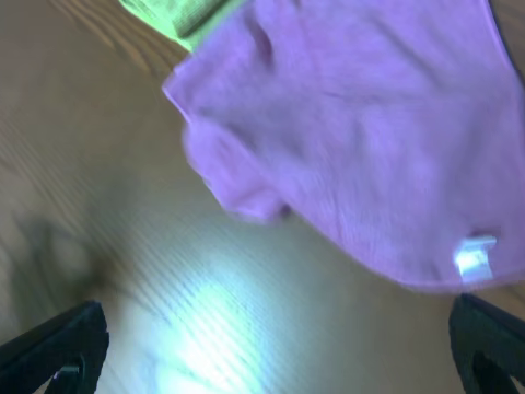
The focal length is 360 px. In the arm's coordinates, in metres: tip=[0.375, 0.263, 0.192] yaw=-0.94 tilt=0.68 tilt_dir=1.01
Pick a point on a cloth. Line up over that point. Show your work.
Cloth: at (350, 99)
Where the gripper would land: (342, 285)
Offset right in the image ≈ 0.012 m
Offset up in the image ≈ 0.155 m
Image right, in the arm's axes = (cos(yaw), sin(yaw)) = (cos(-0.94), sin(-0.94)) = (0.590, -0.808)
Image up, in the arm's axes = (-sin(yaw), cos(yaw)) = (0.808, 0.590)
Move = offset right × image right + offset up × image up = 0.012 × (0.590, -0.808) + 0.155 × (0.808, 0.590) = (0.132, 0.082) m
Goal = tip + move = (0.375, 0.263) + (0.132, 0.082) = (0.507, 0.345) m
Distance to move = √(0.132² + 0.082²) = 0.155 m
Already lined up (within 0.02 m)? 0.155 ≥ 0.02, so no
